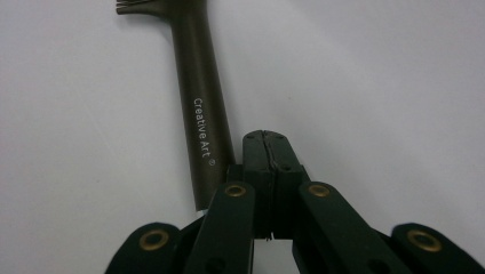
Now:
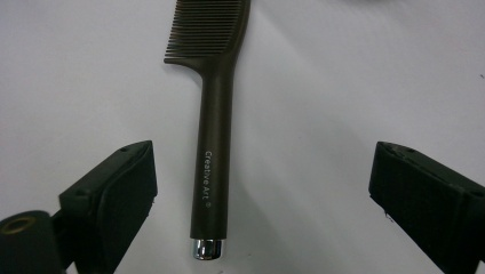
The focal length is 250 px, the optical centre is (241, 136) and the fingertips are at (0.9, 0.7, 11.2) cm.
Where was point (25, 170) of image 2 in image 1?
out of view
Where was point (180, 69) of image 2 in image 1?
[138, 20]
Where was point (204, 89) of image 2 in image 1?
[174, 35]
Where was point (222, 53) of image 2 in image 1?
out of view
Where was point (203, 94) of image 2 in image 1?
[174, 41]
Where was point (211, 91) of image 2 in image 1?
[184, 31]
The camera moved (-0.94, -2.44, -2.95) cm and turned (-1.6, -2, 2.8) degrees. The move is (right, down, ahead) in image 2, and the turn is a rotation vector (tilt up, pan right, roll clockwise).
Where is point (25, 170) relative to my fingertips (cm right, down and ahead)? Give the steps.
Match in image 1: out of view, so can't triangulate
Estimated depth ≈ 14.5 cm
Right of the camera ≈ -12.7 cm
Down from the camera ≈ 2.0 cm
Offset = (right, down, depth) - fingertips = (-12.7, 2.0, 14.5) - (0.9, 0.7, 11.2) = (-13.6, 1.3, 3.3) cm
Between the fingers? no
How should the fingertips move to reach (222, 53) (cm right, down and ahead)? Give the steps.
Match in image 1: out of view, so can't triangulate
Estimated depth ≈ 15.9 cm
Right of the camera = (x - centre x) * depth / focal length = (222 - 241) * 15.9 / 250 = -1.2 cm
Down from the camera = (y - centre y) * depth / focal length = (53 - 136) * 15.9 / 250 = -5.3 cm
Offset = (right, down, depth) - fingertips = (-1.2, -5.3, 15.9) - (0.9, 0.7, 11.2) = (-2.1, -6.0, 4.7) cm
Between the fingers? no
